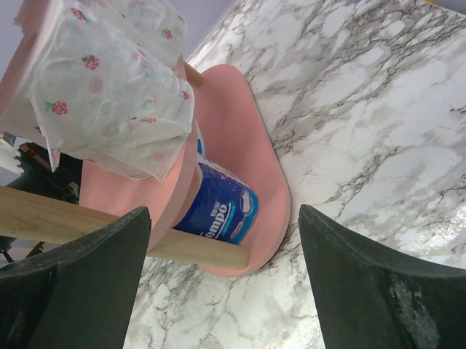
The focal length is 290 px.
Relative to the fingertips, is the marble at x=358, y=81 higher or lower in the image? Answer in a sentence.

The marble at x=358, y=81 is higher in the image.

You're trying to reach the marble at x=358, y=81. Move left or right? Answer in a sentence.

The marble at x=358, y=81 is positioned to the gripper's right.

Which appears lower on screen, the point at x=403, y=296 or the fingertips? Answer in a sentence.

In the image, the point at x=403, y=296 appears lower than the fingertips.

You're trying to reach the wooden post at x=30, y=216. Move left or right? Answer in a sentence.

The wooden post at x=30, y=216 is positioned to the gripper's left.

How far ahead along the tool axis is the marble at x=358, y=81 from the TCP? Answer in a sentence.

Counting only the direction the gripper points, the marble at x=358, y=81 is ahead of the jaw tips by 257 millimeters.

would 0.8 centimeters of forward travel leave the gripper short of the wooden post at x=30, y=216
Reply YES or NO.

YES.

